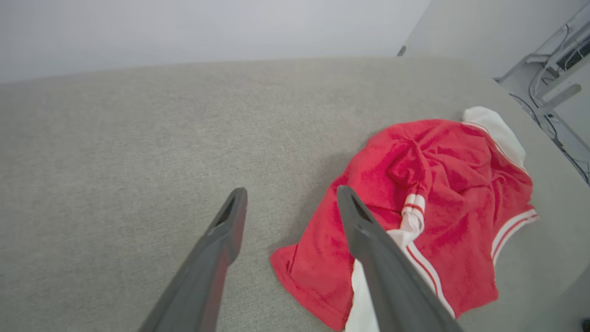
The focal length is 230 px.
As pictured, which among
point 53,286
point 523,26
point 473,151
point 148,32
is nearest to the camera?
point 53,286

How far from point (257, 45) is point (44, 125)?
394 mm

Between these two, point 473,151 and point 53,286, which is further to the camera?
point 473,151

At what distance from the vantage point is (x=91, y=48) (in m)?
0.375

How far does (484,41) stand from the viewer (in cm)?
86.0

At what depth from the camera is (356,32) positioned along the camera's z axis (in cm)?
58.7

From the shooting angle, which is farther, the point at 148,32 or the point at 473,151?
the point at 148,32

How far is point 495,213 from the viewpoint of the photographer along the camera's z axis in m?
0.306

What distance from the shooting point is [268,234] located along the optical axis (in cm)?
23.1

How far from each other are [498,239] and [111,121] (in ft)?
1.707

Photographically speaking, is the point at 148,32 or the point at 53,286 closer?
the point at 53,286

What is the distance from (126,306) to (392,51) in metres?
0.830

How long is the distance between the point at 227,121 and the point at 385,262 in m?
0.268

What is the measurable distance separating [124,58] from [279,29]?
1.025 ft

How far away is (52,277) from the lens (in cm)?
17.7

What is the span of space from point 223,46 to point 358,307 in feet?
1.655

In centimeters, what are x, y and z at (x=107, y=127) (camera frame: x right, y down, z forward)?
(-21.8, -4.0, 25.9)

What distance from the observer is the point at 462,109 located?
42.3 cm

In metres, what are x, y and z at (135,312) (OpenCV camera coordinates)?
(-0.129, 0.123, 0.178)

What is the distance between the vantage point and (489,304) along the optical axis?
0.257 meters

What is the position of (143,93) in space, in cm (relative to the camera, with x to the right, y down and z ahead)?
(-19.9, -9.0, 29.6)

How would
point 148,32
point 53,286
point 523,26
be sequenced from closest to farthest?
point 53,286 → point 148,32 → point 523,26

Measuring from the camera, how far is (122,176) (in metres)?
0.231
